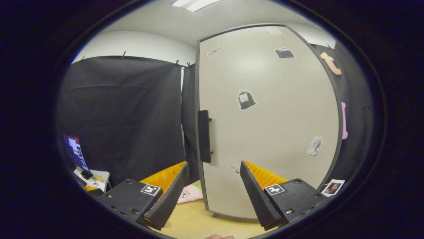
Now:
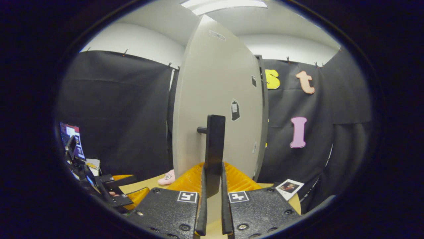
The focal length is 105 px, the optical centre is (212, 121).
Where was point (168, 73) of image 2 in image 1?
[177, 71]
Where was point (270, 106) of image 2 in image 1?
hidden
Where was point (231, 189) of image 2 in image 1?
on the gripper
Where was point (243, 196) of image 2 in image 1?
on the gripper
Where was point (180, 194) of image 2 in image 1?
on the gripper
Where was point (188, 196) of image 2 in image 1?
on the gripper
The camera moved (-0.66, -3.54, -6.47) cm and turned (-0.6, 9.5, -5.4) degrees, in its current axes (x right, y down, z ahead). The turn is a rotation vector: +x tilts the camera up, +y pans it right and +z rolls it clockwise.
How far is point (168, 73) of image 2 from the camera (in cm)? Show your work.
In image 1: (177, 71)
Lens distortion: too large to triangulate
Depth ≈ 92.8 cm
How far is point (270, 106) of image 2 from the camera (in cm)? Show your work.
In image 1: hidden, so can't triangulate
Depth ≈ 80.7 cm
